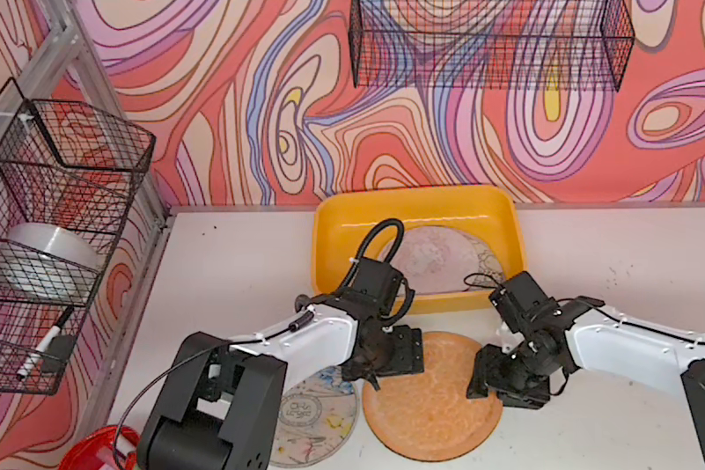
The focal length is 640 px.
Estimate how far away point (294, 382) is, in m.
0.631
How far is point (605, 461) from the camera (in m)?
0.913
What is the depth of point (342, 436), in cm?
93.6
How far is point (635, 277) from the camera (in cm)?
112.3
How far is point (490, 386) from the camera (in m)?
0.857
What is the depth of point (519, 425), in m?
0.937
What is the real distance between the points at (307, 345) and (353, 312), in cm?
11.0
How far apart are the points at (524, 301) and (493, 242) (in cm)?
36.8
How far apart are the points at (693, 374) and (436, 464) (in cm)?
47.2
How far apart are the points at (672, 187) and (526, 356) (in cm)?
60.7
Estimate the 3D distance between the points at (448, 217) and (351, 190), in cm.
19.5
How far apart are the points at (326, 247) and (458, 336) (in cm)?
29.4
